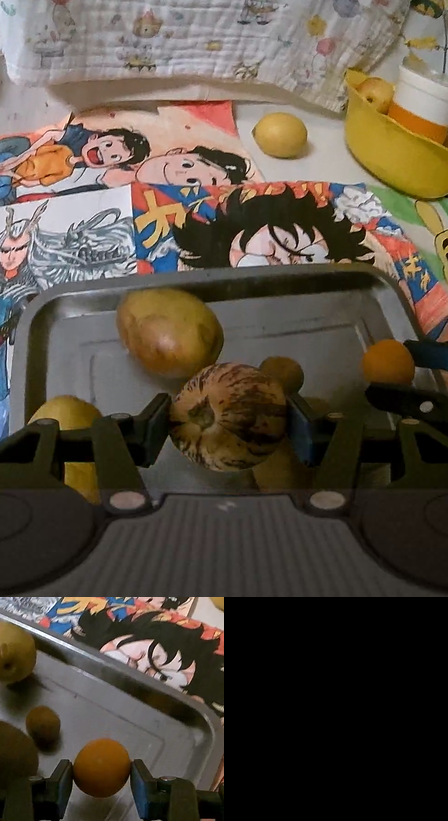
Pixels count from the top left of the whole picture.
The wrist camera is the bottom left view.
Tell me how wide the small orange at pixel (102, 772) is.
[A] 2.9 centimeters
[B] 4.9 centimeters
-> [A] 2.9 centimeters
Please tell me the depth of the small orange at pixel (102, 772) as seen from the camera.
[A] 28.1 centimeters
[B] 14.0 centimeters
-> [B] 14.0 centimeters
